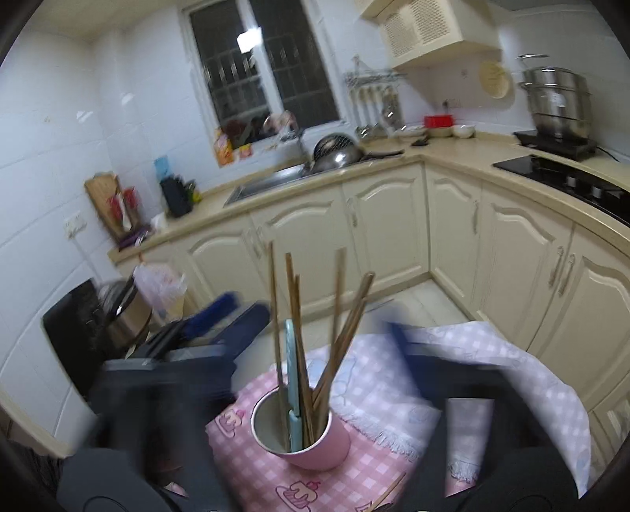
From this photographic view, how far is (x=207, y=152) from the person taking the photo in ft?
4.600

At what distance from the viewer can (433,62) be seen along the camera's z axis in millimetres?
1127

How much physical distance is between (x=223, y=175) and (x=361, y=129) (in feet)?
3.195

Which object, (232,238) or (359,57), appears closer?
(232,238)

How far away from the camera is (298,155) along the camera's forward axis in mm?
1523

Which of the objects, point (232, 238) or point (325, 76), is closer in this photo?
point (232, 238)

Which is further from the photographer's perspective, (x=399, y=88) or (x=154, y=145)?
(x=399, y=88)

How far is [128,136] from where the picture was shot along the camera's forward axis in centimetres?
108.5

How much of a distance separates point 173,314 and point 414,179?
4.577 ft

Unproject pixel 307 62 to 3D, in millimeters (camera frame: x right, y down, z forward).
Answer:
(-68, -1234, 1333)

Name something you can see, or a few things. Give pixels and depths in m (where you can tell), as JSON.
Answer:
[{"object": "light blue knife", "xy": [292, 378], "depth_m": 0.194}, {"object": "pink cup", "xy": [301, 437], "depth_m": 0.192}, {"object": "pink checked cloth", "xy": [374, 453]}, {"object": "rice cooker", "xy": [118, 315], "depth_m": 0.590}]

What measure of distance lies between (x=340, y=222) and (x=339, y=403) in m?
0.920

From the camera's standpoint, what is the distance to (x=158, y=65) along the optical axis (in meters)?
1.042

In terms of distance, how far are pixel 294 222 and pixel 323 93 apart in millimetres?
1009

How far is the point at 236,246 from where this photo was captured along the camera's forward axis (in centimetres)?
110.2

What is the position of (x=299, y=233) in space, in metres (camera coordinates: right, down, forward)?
(-0.084, -0.044, 1.125)

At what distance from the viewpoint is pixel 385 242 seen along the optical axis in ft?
4.040

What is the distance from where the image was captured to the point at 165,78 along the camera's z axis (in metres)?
1.105
